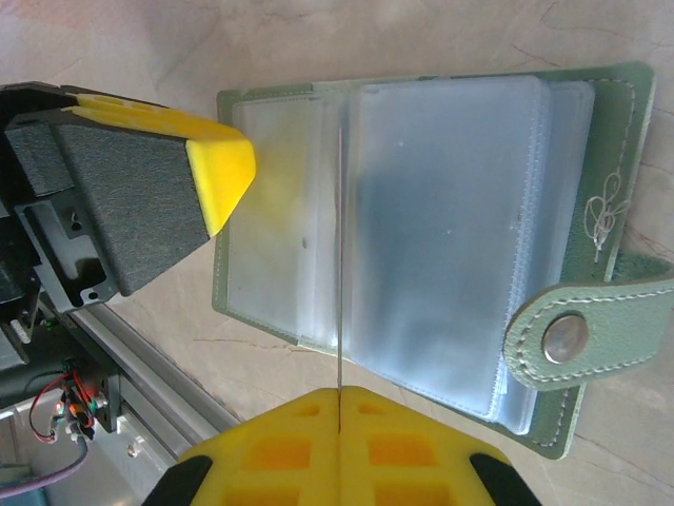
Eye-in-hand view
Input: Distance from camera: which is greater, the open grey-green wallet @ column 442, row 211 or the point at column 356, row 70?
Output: the point at column 356, row 70
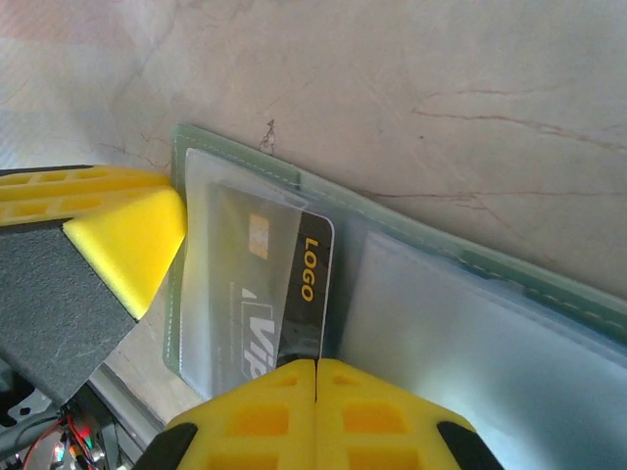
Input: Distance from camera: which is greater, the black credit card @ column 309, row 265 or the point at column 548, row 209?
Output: the black credit card @ column 309, row 265
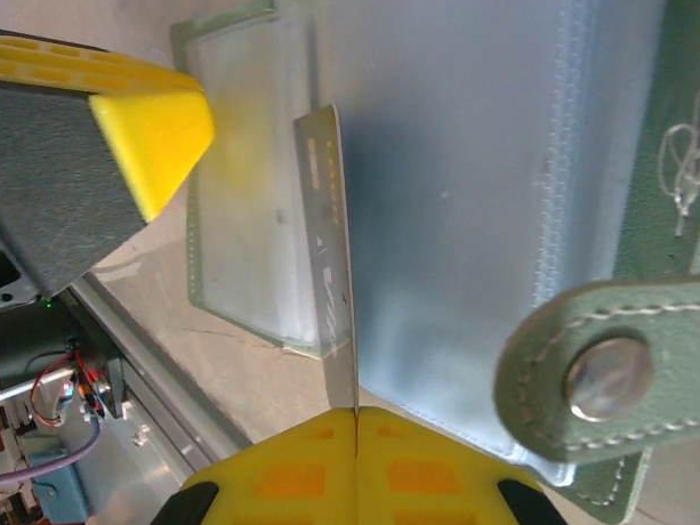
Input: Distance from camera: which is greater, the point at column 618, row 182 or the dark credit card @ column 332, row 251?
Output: the dark credit card @ column 332, row 251
